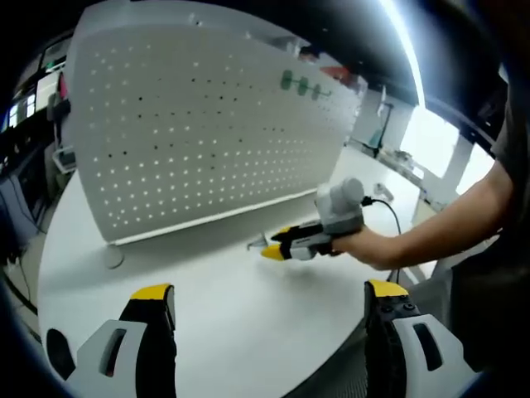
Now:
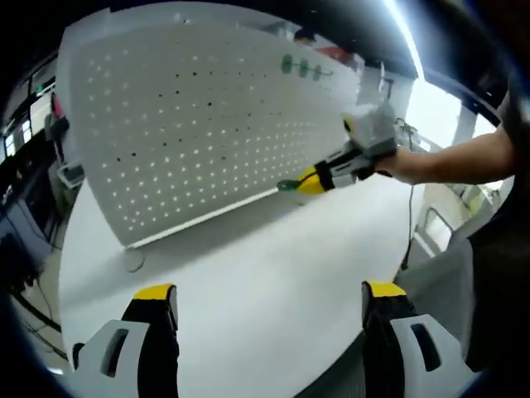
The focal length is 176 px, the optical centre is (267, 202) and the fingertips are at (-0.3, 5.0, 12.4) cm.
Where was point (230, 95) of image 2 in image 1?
[226, 106]
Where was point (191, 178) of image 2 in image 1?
[178, 184]
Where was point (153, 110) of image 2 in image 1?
[149, 111]
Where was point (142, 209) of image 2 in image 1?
[127, 208]
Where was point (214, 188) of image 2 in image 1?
[200, 196]
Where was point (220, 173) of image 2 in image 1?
[207, 182]
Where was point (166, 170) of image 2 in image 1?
[154, 172]
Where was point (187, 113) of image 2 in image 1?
[182, 118]
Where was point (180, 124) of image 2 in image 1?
[173, 128]
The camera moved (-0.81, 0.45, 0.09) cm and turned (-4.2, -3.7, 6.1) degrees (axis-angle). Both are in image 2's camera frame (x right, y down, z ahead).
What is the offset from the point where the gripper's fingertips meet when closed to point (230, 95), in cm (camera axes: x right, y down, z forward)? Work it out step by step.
In image 1: (226, 106)
Lens distortion: too large to triangulate
Estimated depth: about 24.6 cm
Right of the camera: about -6.0 cm
Down from the camera: about -17.5 cm
Offset = (right, down, depth) - fingertips = (-6.0, -17.5, 24.6) - (-0.3, 5.0, 12.4) = (-5.7, -22.5, 12.2) cm
Between the fingers? no
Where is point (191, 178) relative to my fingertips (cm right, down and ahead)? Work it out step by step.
In image 1: (178, 184)
Lens distortion: small
Corrected for the turn = (178, 184) rotated by (4.2, 3.7, -6.1) degrees = (189, 180)
Shift in x = 189 - 191 = -2 px, too small to triangulate
Estimated depth: about 29.0 cm
Right of the camera: about -13.4 cm
Down from the camera: about -4.3 cm
Offset = (right, down, depth) - fingertips = (-13.4, -4.3, 29.0) - (-0.3, 5.0, 12.4) = (-13.1, -9.3, 16.6) cm
Between the fingers? no
